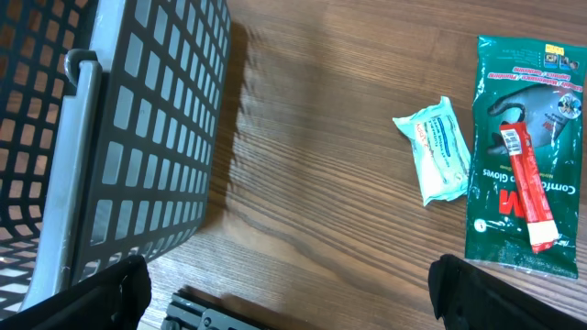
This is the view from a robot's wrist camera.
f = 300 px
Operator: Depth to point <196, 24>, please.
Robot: 28.2 cm
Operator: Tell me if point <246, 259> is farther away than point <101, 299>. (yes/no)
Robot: Yes
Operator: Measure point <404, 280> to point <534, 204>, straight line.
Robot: 17.6 cm
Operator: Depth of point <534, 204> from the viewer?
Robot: 34.9 cm
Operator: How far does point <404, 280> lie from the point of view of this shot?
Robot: 37.5 cm
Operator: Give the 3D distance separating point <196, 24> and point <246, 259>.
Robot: 29.0 cm
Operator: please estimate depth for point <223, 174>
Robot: 42.3 cm
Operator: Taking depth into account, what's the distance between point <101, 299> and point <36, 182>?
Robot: 47.4 cm
